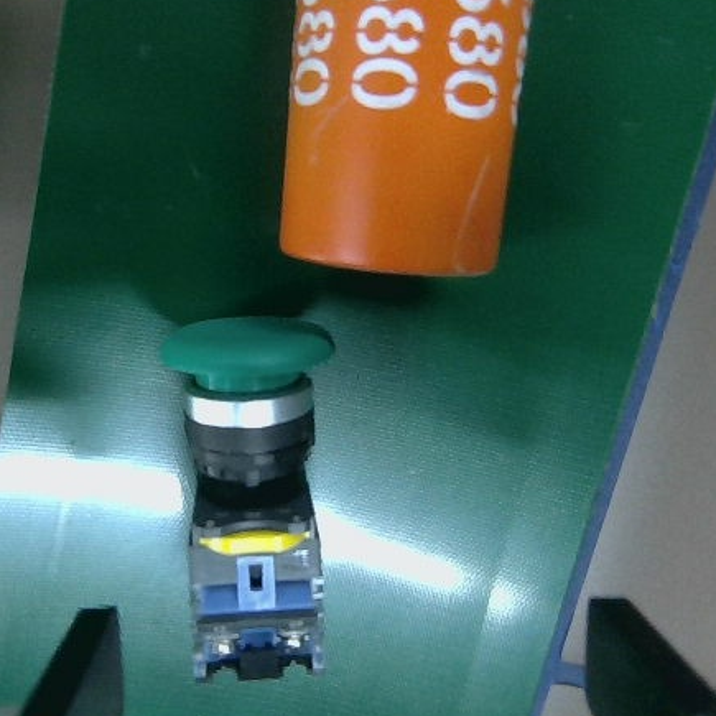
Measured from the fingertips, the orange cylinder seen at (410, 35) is 11 centimeters away.
